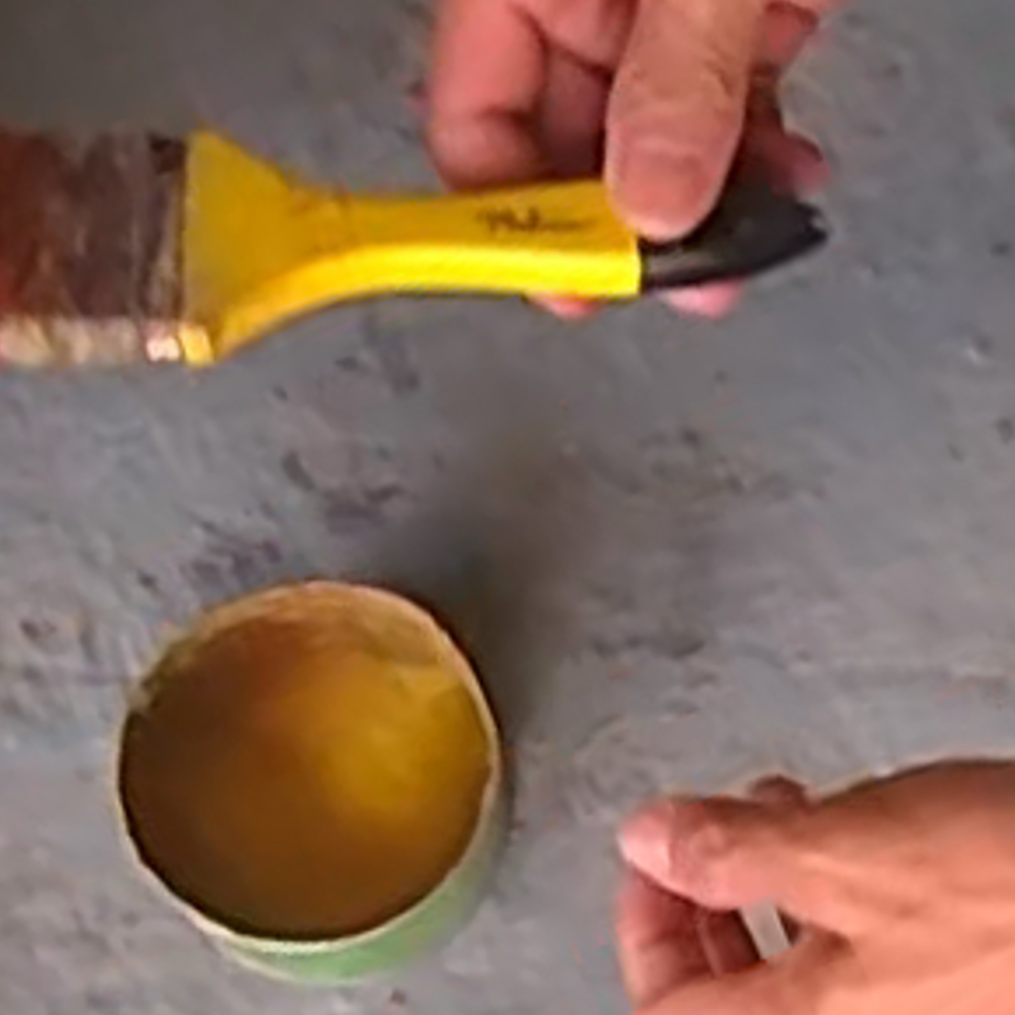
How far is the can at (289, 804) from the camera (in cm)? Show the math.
Edges: (311, 580), (311, 981)
True size ≈ 11.2 cm
Size in the image = 981 − 580 = 401 px
Focal length ≈ 2170 px
Depth = focal length × true size / size in the image = 2170 × 11.2 / 401 = 60.6 cm
